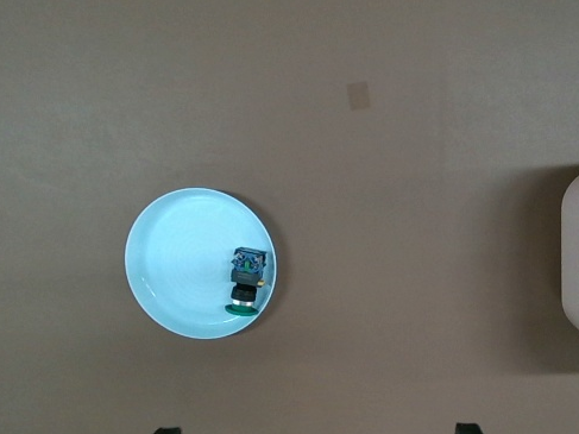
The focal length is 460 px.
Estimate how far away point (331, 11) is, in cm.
51.8
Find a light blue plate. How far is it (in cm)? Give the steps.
Pixel: (184, 237)
Edges: (200, 188), (200, 338)
Size in pixels = 338 − 188 = 150 px
Actual size ≈ 18.4 cm
Distance from the camera = focal length × actual size ÷ size in pixels = 460 × 18.4 ÷ 150 = 56.4 cm
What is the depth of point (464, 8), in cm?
51.2
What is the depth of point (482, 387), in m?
0.584
